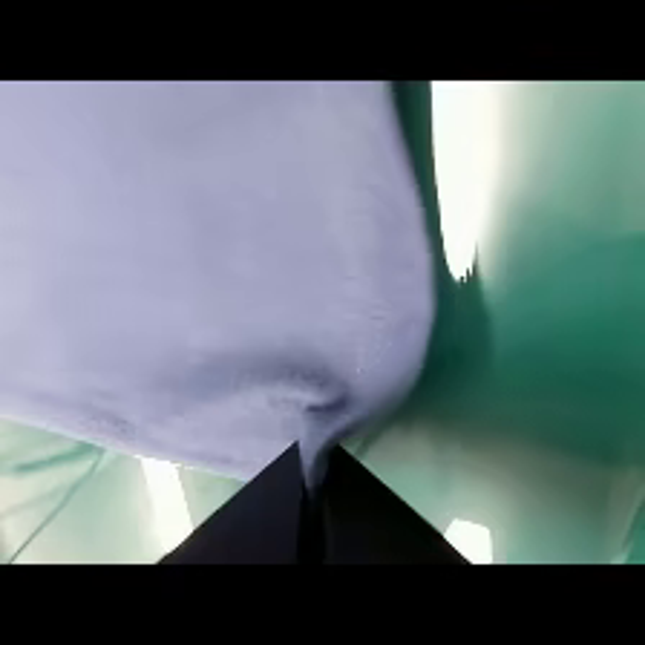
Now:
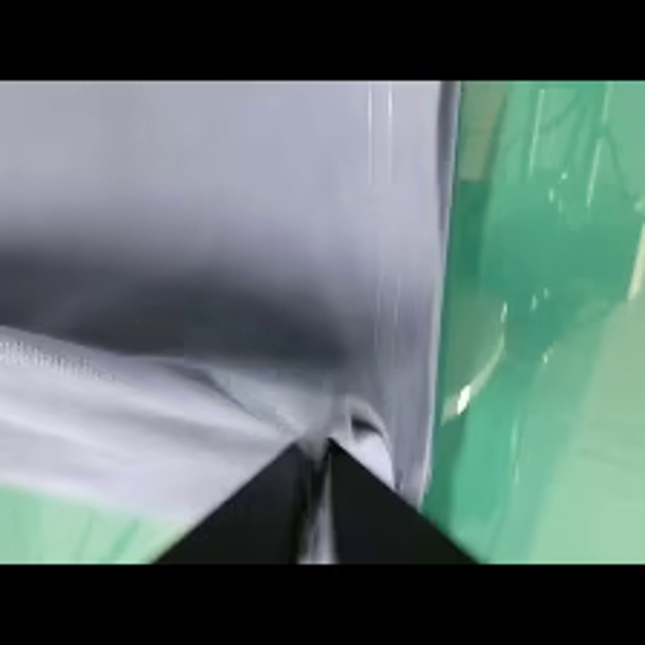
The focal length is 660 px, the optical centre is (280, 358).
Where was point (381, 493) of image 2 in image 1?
on the gripper
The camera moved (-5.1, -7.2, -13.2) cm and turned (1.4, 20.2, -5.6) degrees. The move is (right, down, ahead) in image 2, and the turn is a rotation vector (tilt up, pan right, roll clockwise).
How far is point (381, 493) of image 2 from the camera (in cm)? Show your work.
In image 1: it moves with the camera, so can't triangulate
Depth ≈ 13.3 cm
